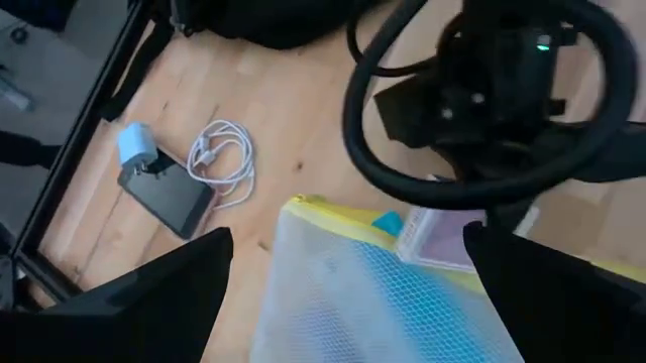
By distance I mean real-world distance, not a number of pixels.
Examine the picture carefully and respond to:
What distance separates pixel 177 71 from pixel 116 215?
0.21m

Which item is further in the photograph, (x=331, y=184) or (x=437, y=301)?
(x=331, y=184)

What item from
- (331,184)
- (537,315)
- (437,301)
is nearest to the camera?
(537,315)

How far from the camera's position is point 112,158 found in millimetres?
457

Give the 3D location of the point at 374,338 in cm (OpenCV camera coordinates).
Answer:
(4.2, 13.2, 27.9)

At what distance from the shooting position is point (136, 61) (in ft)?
1.51

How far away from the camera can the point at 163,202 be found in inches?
15.92

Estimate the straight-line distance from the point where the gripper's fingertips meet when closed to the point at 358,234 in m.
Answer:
0.18

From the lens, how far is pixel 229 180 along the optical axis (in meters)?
0.38

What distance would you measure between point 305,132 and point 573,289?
12.60 inches

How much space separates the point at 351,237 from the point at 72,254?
0.41 meters

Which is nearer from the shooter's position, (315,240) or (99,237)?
(315,240)

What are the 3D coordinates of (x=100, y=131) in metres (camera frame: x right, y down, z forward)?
(-0.329, -0.078, 0.472)

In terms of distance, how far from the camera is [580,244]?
27.2cm

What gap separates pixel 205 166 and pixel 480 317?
332 millimetres

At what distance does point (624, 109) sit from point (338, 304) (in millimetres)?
254

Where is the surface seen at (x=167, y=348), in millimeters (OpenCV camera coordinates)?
(-34, 35, 70)

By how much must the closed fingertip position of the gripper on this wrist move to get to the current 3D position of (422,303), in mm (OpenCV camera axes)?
(69, 78, 156)

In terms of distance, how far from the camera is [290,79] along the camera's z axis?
15.17 inches

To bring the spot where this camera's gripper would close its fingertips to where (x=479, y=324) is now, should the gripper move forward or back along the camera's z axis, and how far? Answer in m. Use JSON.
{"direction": "forward", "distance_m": 0.141}

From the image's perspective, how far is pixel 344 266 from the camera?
298 mm

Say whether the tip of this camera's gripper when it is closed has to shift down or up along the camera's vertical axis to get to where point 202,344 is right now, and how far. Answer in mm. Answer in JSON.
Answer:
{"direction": "down", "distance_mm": 23}

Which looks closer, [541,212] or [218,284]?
[218,284]

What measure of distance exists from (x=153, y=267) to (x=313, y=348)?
28.6cm

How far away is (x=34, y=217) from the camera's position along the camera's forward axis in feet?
1.53

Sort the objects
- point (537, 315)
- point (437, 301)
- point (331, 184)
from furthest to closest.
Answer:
point (331, 184), point (437, 301), point (537, 315)

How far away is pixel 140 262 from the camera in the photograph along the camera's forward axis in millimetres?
412
